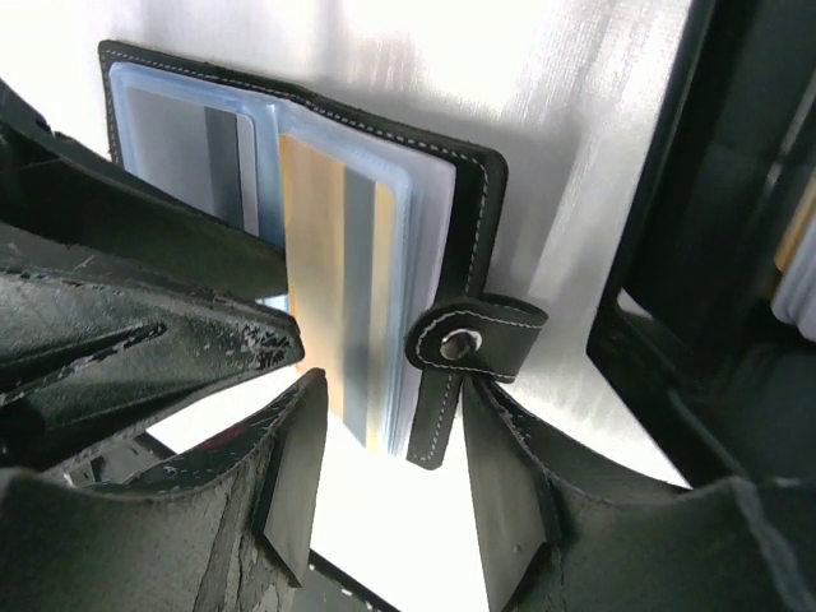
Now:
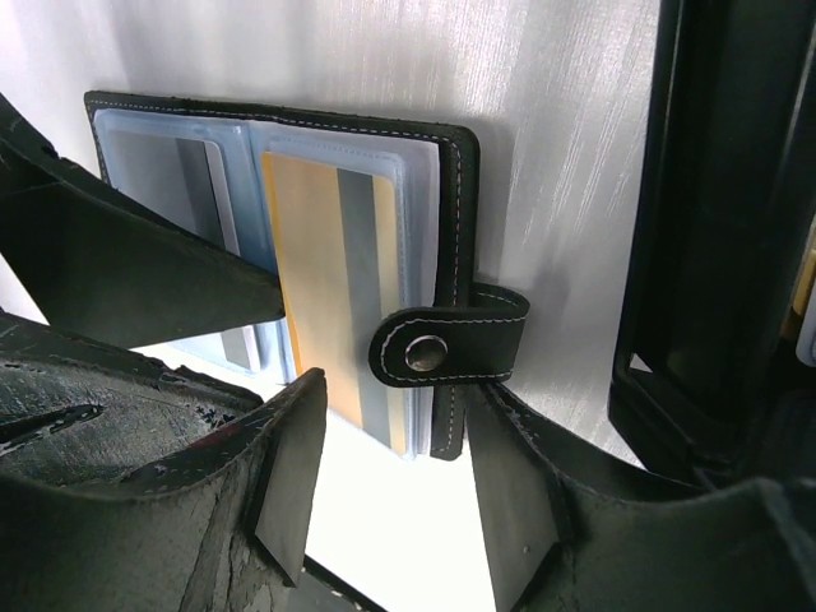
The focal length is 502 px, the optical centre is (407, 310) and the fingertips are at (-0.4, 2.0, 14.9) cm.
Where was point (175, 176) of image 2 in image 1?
[198, 143]
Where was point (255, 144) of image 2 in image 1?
[283, 125]
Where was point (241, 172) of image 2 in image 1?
[270, 150]
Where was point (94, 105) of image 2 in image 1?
[111, 56]
